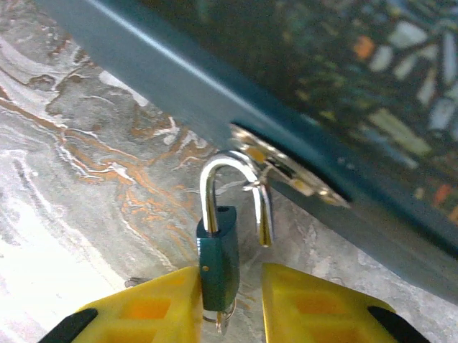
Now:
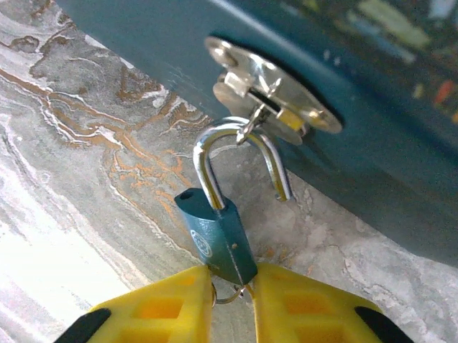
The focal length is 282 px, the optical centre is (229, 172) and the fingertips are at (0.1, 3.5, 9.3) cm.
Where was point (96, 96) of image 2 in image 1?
[109, 133]
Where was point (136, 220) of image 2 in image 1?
[147, 254]
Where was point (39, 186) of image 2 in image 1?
[54, 221]
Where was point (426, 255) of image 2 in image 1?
[425, 290]
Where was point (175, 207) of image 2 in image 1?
[185, 240]
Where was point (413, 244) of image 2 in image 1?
[412, 278]
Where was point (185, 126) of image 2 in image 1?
[195, 163]
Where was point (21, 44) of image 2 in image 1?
[38, 82]
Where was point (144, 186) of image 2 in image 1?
[155, 221]
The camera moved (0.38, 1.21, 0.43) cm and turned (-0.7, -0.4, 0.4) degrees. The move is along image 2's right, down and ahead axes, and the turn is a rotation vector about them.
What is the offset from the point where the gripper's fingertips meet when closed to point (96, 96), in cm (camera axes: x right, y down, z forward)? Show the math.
In image 1: (109, 133)
Lens distortion: small
With the camera's turn undone = (109, 133) rotated by (0.7, 0.4, -0.4) degrees = (111, 130)
Parallax in y = 130 - 96 = 34 px
Pixels from centre = 130 - 172 = -42 px
Depth = (focal length · move down - pixels from centre · move ahead) / parallax = (282 · 1.21 - (-42) · 0.43) / 34 = (341.22 - (-18.06)) / 34 = 359.28 / 34 = 10.6 cm
Right of the camera = (x - centre x) · depth / focal length = (96 - 229) · 10.6 / 282 = -5.0 cm
Down from the camera = (y - centre y) · depth / focal length = (96 - 172) · 10.6 / 282 = -2.9 cm
From the fingertips = (right, down, depth) - fingertips = (-5.0, -2.9, 10.6) - (0.1, 3.5, 9.3) = (-5.1, -6.4, 1.3) cm
Between the fingers? no
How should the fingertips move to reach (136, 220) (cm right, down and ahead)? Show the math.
In image 1: (147, 254)
Lens distortion: small
With the camera's turn undone = (147, 254) rotated by (0.7, 0.4, -0.4) degrees = (150, 251)
Parallax in y = 251 - 220 = 31 px
Pixels from centre = 251 - 172 = 79 px
Depth = (focal length · move down - pixels from centre · move ahead) / parallax = (282 · 1.21 - 79 · 0.43) / 31 = (341.22 - 33.97) / 31 = 307.25 / 31 = 9.9 cm
Right of the camera = (x - centre x) · depth / focal length = (136 - 229) · 9.9 / 282 = -3.3 cm
Down from the camera = (y - centre y) · depth / focal length = (220 - 172) · 9.9 / 282 = 1.7 cm
From the fingertips = (right, down, depth) - fingertips = (-3.3, 1.7, 9.9) - (0.1, 3.5, 9.3) = (-3.4, -1.8, 0.6) cm
Between the fingers? maybe
